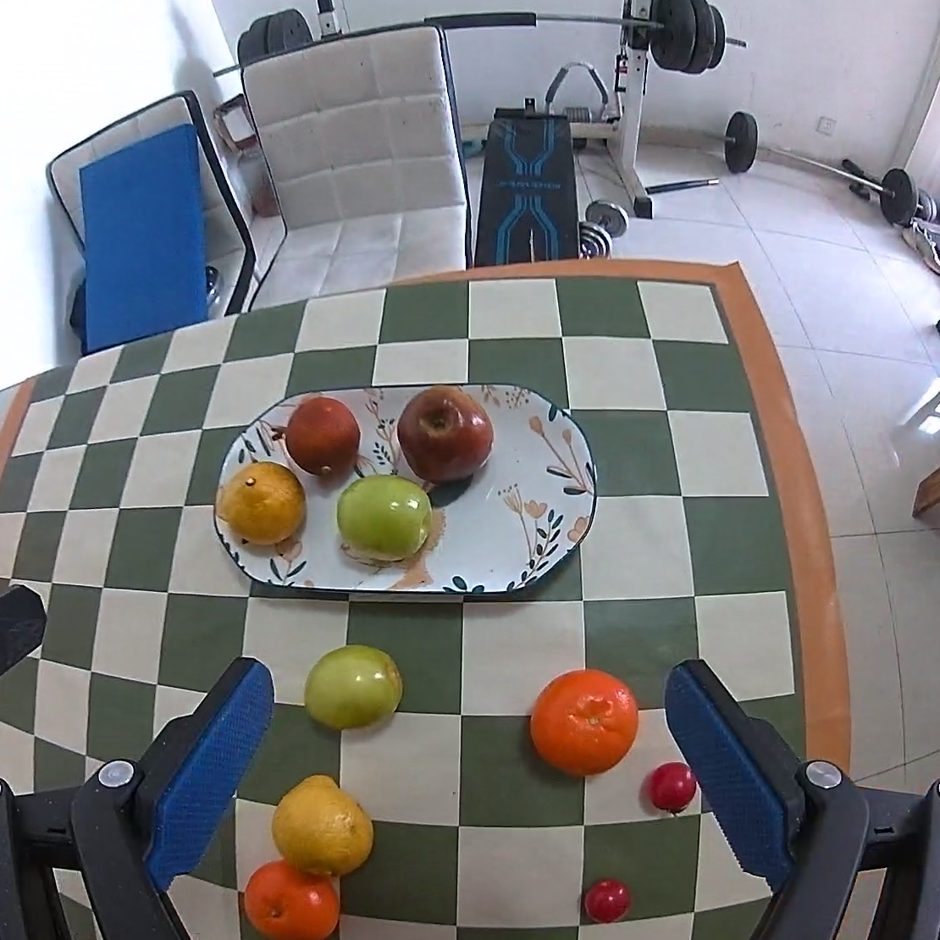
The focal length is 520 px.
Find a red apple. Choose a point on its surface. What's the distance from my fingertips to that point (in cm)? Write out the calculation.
Where the fingertips would meet: pixel (471, 663), depth ≈ 12.9 cm
Red apple: pixel (446, 434), depth ≈ 32.4 cm
Ahead = object depth - fingertip depth = 32.4 - 12.9 = 19.5 cm
Right of the fingertips ≈ -1.4 cm
Down from the fingertips ≈ -9.0 cm
Straight-line distance = √(ahead² + right² + down²) = √(19.5² + (-1.4)² + (-9.0)²) = 21.5 cm
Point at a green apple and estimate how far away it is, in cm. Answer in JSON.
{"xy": [353, 688], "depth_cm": 28.6}
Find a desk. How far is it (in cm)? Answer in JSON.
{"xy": [743, 487], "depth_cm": 35.7}
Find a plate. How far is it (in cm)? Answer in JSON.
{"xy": [556, 487], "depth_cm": 35.7}
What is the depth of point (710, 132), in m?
1.617
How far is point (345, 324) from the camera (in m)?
0.448
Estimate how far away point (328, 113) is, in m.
0.747
